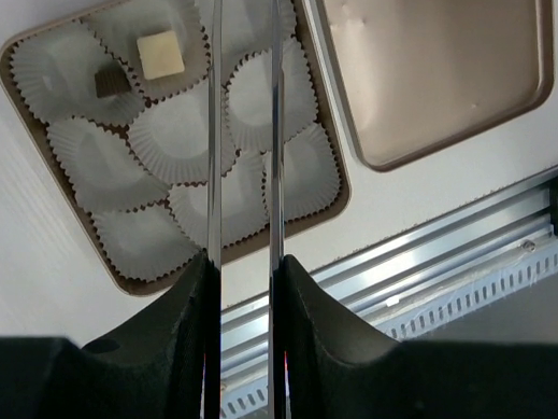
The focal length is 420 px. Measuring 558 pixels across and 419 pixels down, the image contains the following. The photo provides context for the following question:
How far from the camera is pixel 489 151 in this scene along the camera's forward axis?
0.405 metres

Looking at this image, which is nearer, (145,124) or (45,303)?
(145,124)

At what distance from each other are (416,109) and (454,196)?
0.100 meters

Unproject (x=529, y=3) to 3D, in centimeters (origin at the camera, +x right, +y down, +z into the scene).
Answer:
(20.7, -17.0, 35.9)

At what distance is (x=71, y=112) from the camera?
26.8cm

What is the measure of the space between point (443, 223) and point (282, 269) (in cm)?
33.5

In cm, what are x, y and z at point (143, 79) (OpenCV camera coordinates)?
(-8.9, -8.6, 27.3)

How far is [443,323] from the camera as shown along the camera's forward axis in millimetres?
469

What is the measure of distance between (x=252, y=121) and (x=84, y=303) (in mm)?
208

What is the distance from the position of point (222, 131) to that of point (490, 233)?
30.2cm

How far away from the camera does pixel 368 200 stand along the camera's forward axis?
388 mm

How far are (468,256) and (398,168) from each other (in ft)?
0.465

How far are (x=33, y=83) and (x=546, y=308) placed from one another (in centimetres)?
56.3

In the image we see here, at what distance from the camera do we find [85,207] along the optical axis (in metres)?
0.285

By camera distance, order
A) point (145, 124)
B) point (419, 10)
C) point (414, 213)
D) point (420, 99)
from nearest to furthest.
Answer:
point (145, 124), point (419, 10), point (420, 99), point (414, 213)

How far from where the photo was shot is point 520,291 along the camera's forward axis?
482mm

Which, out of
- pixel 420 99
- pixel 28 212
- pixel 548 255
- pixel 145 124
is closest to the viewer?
pixel 145 124

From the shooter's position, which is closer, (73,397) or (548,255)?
(73,397)

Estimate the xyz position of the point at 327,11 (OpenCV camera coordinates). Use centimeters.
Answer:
(3.6, -14.8, 31.7)

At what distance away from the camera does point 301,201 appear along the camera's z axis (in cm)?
34.5

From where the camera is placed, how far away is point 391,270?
1.394 ft

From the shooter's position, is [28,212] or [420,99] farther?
[420,99]

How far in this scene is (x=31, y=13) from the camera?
265mm
